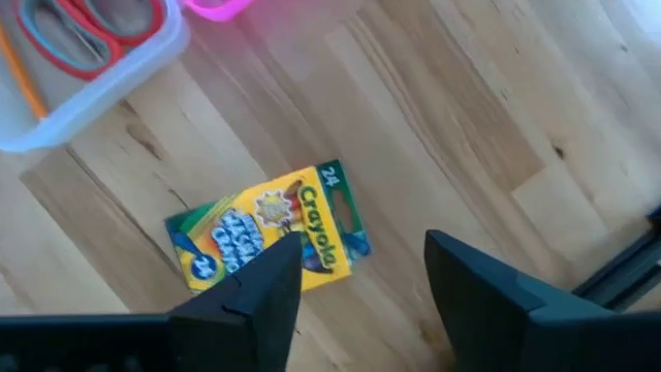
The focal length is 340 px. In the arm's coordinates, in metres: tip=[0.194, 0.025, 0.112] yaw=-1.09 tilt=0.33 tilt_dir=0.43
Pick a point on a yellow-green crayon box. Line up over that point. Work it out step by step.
Yellow-green crayon box: pixel (223, 231)
Where the gripper would land: (347, 208)
Error right in the picture: about -0.077 m
Error up in the picture: about -0.011 m
Picture right, in the arm's axes = (cos(yaw), sin(yaw)) = (cos(-1.09), sin(-1.09)) = (0.462, -0.887)
Picture up, in the arm's axes = (-sin(yaw), cos(yaw)) = (0.887, 0.462)
Move = error right * picture right + error up * picture up = -0.077 * (0.462, -0.887) + (-0.011) * (0.887, 0.462) = (-0.045, 0.063) m
Target = tip + move = (0.194, 0.025) + (-0.045, 0.063) = (0.149, 0.088) m
Length of the move = sqrt((-0.045)^2 + 0.063^2) = 0.077 m
Lined up before moving (within 0.02 m)? 0.077 >= 0.02, so no
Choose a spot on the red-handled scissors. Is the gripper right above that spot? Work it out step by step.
Red-handled scissors: pixel (104, 37)
Where the gripper would land: (347, 208)
Error right in the picture: about -0.148 m
Error up in the picture: about 0.105 m
Picture right, in the arm's axes = (cos(yaw), sin(yaw)) = (cos(-1.09), sin(-1.09)) = (0.462, -0.887)
Picture up, in the arm's axes = (-sin(yaw), cos(yaw)) = (0.887, 0.462)
Move = error right * picture right + error up * picture up = -0.148 * (0.462, -0.887) + 0.105 * (0.887, 0.462) = (0.025, 0.180) m
Target = tip + move = (0.194, 0.025) + (0.025, 0.180) = (0.219, 0.205) m
Length of the move = sqrt(0.025^2 + 0.180^2) = 0.182 m
Lined up (within 0.02 m)? 0.182 >= 0.02, so no
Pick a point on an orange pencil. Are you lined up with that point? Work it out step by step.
Orange pencil: pixel (14, 65)
Where the gripper would land: (347, 208)
Error right in the picture: about -0.217 m
Error up in the picture: about 0.094 m
Picture right, in the arm's axes = (cos(yaw), sin(yaw)) = (cos(-1.09), sin(-1.09)) = (0.462, -0.887)
Picture up, in the arm's axes = (-sin(yaw), cos(yaw)) = (0.887, 0.462)
Move = error right * picture right + error up * picture up = -0.217 * (0.462, -0.887) + 0.094 * (0.887, 0.462) = (-0.017, 0.236) m
Target = tip + move = (0.194, 0.025) + (-0.017, 0.236) = (0.177, 0.261) m
Length of the move = sqrt((-0.017)^2 + 0.236^2) = 0.237 m
Lined up (within 0.02 m)? 0.237 >= 0.02, so no
